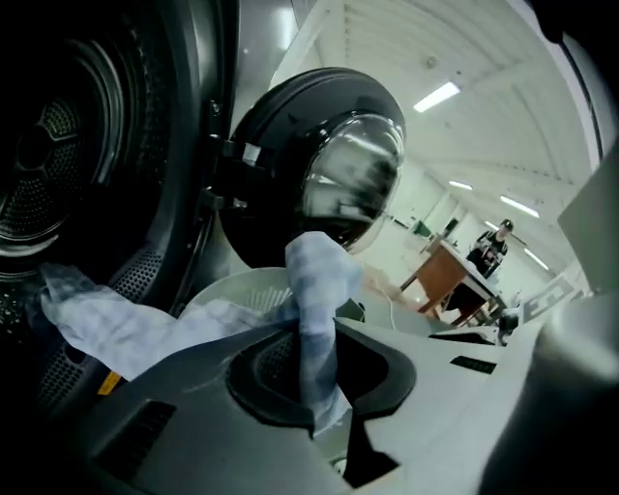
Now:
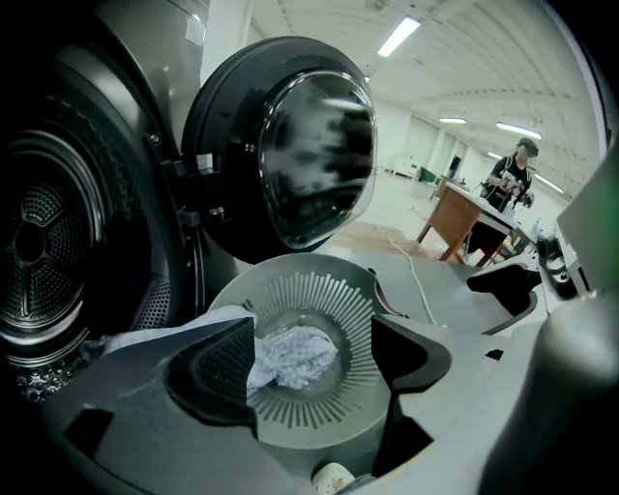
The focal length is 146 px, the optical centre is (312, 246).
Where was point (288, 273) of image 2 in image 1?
[280, 286]
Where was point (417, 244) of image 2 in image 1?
[399, 291]
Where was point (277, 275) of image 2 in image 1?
[269, 285]
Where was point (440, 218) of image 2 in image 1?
[427, 272]
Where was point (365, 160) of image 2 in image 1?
[381, 201]
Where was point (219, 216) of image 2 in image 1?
[240, 209]
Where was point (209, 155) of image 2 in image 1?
[258, 148]
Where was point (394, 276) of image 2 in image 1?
[373, 316]
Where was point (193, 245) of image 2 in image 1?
[202, 227]
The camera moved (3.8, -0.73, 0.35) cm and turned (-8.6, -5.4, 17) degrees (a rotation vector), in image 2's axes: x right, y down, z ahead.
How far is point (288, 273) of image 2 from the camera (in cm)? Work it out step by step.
Match in image 1: (280, 286)
Lens distortion: small
With the camera's turn undone = (280, 286) rotated by (8.6, 5.4, -17) degrees = (304, 268)
Disparity in x = 304 - 288 = 16 px
Pixels from centre = 304 - 312 = -8 px
Depth = (focal length · move right - pixels from centre · move ahead) / disparity = (146 · 3.8 - (-8) · 0.35) / 16 = (554.8 - (-2.8)) / 16 = 557.6 / 16 = 34.9 cm
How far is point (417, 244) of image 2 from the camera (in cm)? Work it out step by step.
Match in image 1: (399, 291)
Lens distortion: too large to triangulate
Depth by eye ≈ 115.7 cm
